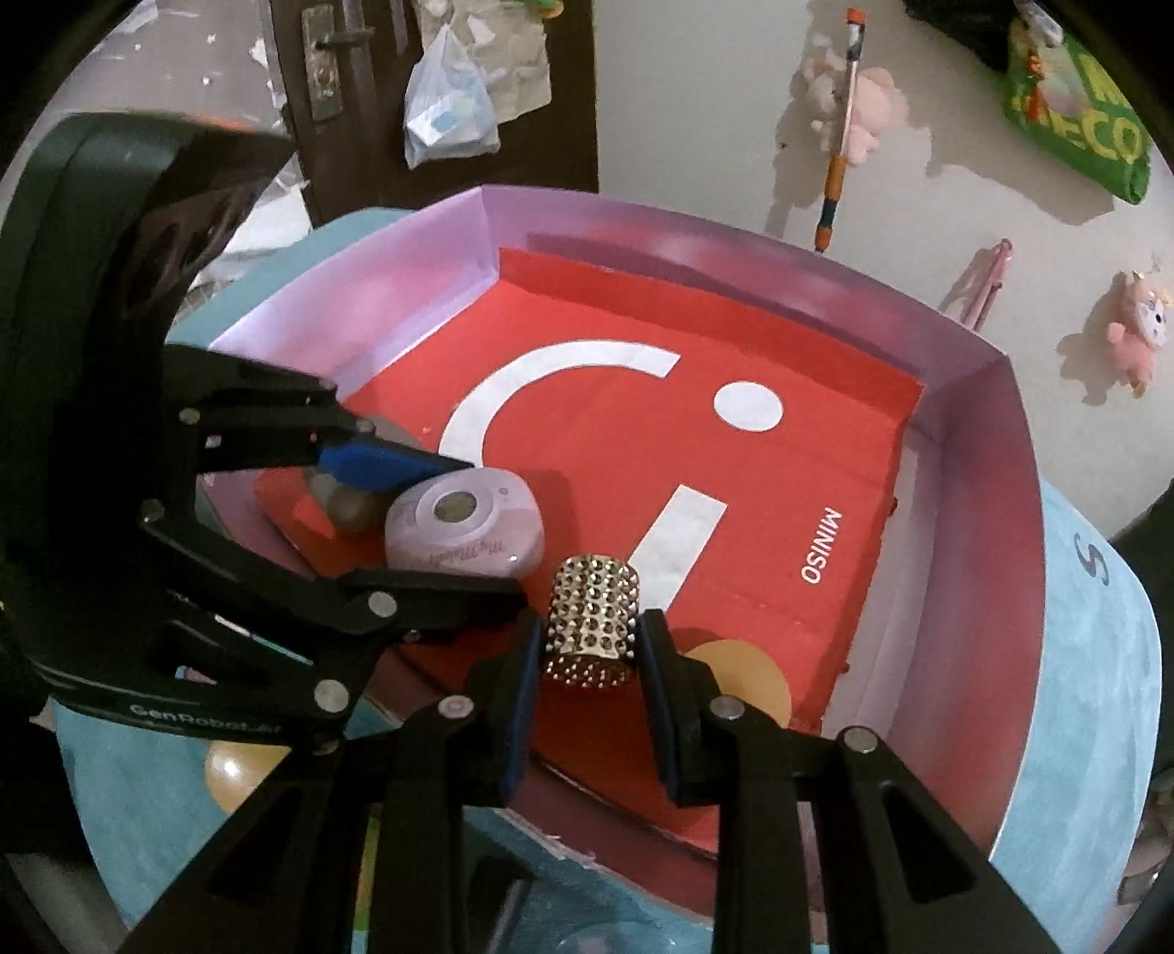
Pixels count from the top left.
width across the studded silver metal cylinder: 23 mm
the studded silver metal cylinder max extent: 37 mm
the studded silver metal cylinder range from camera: 117 mm
